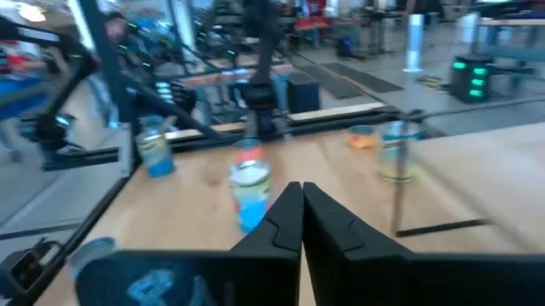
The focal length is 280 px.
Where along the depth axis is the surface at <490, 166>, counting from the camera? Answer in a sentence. The surface at <490, 166> has a depth from the camera of 0.26 metres.
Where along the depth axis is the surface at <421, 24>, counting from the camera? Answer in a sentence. The surface at <421, 24> has a depth from the camera of 4.41 metres.
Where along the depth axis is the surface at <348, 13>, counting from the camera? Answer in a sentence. The surface at <348, 13> has a depth from the camera of 4.72 metres.
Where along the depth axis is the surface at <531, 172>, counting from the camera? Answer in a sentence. The surface at <531, 172> has a depth from the camera of 0.25 metres.
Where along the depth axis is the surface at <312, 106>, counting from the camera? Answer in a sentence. The surface at <312, 106> has a depth from the camera of 2.69 metres.
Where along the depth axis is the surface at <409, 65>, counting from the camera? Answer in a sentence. The surface at <409, 65> has a depth from the camera of 4.71 metres.
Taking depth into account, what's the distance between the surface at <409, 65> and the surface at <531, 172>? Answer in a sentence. The distance separating the surface at <409, 65> and the surface at <531, 172> is roughly 5.17 metres.
